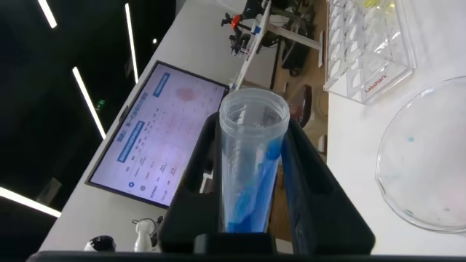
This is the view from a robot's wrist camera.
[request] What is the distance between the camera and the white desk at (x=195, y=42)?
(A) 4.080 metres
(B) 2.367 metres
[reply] A
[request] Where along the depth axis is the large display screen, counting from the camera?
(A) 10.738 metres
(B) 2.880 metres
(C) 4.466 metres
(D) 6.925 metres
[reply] B
